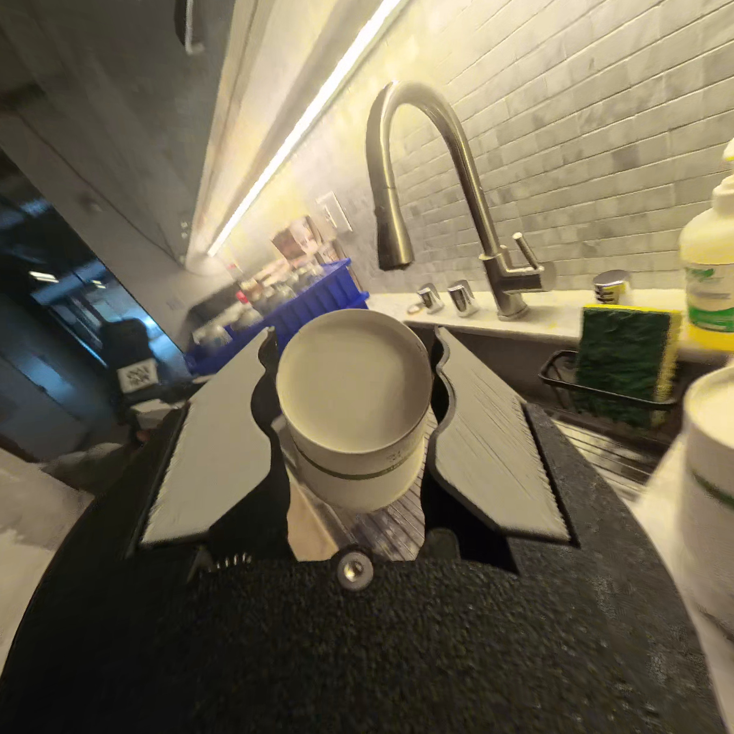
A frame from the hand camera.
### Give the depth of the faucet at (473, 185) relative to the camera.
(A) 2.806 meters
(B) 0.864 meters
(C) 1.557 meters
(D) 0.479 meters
D

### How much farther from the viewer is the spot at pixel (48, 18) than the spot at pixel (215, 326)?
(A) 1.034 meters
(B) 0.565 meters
A

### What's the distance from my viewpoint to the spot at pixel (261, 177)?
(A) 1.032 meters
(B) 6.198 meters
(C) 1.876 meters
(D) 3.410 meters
A

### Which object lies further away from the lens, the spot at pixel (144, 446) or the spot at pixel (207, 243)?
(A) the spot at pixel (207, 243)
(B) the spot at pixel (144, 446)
A

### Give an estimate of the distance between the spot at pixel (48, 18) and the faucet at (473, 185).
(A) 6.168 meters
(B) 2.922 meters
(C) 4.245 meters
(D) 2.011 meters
B

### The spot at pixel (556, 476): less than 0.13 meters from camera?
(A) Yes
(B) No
A

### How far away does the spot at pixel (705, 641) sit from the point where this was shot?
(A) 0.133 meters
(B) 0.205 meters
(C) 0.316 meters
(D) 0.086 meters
B

